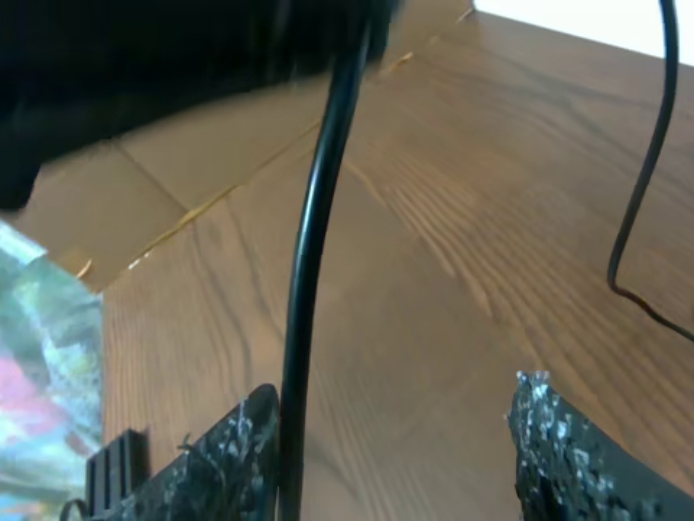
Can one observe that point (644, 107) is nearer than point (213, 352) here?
Yes

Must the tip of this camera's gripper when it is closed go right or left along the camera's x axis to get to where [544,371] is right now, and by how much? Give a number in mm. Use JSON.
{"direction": "right", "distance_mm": 151}

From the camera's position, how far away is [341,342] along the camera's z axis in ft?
1.619

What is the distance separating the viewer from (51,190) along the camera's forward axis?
2.443ft

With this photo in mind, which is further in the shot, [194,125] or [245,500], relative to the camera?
[194,125]

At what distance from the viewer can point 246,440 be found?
0.083 meters

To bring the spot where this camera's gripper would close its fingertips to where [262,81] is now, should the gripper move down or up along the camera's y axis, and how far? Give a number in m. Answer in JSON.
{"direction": "up", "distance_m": 0.062}

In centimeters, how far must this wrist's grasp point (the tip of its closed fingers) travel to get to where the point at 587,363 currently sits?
31.7

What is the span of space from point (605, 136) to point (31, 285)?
87.9cm

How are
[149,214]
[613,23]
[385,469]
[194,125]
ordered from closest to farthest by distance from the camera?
[385,469]
[613,23]
[194,125]
[149,214]

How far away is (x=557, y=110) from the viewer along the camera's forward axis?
54.0 cm

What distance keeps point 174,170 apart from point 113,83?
2.538ft

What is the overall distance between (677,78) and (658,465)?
409 millimetres

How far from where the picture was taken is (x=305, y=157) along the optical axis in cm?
76.8

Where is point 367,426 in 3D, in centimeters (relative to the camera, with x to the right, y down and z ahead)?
(1.9, 14.7, 41.7)

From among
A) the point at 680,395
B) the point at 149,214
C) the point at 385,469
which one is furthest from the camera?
the point at 149,214

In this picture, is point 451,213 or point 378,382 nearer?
point 378,382

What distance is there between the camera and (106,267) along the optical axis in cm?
83.7

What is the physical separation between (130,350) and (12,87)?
684 mm

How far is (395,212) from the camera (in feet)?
1.887

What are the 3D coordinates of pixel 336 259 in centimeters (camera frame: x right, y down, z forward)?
(-1.2, -0.1, 57.7)

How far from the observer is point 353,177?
0.667 m

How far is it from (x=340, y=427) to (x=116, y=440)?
0.281 meters

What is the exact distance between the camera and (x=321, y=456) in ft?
1.390

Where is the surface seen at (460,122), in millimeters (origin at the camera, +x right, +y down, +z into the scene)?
(154, -186, 621)

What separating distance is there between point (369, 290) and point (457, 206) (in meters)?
0.138

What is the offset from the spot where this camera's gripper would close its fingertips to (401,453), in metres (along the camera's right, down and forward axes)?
(0.038, 0.126, 0.293)
